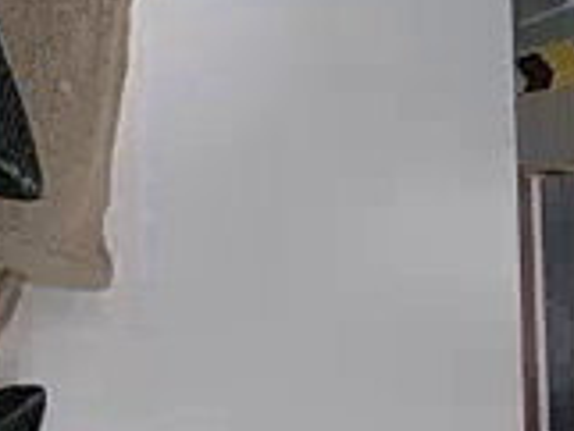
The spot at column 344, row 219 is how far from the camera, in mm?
approximately 382 millimeters
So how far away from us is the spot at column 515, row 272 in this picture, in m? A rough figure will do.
approximately 0.56 meters
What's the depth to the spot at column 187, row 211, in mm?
approximately 293 millimeters
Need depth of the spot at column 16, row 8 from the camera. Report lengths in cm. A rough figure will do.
approximately 24 centimeters
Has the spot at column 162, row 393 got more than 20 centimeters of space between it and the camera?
yes
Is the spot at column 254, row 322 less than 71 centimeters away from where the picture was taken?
yes
